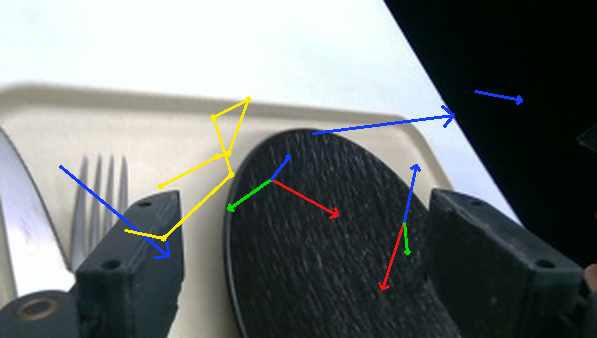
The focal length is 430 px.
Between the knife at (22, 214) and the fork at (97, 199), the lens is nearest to the knife.
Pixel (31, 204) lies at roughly 16.5 cm from the camera.
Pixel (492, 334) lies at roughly 7.6 cm from the camera.
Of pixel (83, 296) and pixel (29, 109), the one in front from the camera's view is pixel (83, 296).
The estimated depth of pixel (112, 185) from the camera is 19.4 cm.
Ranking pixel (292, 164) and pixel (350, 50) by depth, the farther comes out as pixel (350, 50).
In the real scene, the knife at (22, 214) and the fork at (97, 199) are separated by 3.1 cm, point to point.
